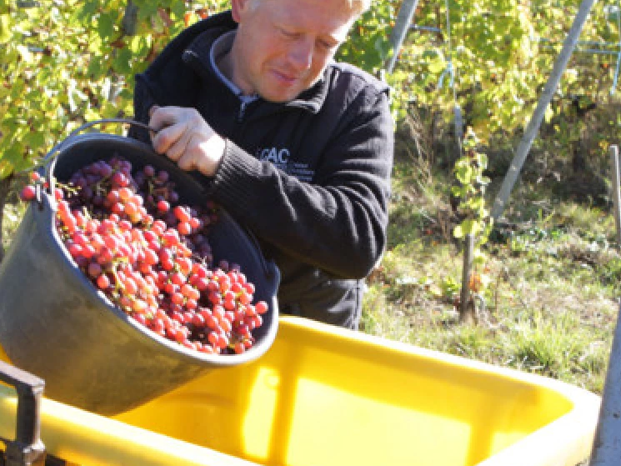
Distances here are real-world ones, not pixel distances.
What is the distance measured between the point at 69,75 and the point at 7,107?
1.10 ft

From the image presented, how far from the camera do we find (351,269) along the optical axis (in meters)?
1.68

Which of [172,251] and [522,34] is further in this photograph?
[522,34]

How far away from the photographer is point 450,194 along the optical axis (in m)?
6.22

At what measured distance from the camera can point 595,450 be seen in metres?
1.00

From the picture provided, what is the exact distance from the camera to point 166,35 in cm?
286

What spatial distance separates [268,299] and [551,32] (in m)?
7.37

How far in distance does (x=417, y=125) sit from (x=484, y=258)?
253cm

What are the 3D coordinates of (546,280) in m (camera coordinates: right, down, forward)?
(1.17, 0.24, 5.11)

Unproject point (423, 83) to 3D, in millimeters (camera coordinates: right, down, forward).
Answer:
(666, -879, 6046)

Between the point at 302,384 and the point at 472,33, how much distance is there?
537cm

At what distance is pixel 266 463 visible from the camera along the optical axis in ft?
6.07

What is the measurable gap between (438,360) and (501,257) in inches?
154

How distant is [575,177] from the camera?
756 centimetres

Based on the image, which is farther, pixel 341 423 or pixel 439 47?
pixel 439 47

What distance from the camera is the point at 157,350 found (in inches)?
51.6

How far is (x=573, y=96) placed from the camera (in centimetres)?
824

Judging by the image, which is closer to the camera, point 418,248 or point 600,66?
point 418,248

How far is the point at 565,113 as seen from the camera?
27.3 feet

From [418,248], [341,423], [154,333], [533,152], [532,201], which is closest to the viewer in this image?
[154,333]

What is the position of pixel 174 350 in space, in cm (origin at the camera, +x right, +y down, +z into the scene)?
(-18, 15, 130)

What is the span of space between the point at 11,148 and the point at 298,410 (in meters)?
1.82

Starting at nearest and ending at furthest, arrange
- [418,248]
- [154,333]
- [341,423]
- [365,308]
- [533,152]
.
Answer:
[154,333]
[341,423]
[365,308]
[418,248]
[533,152]
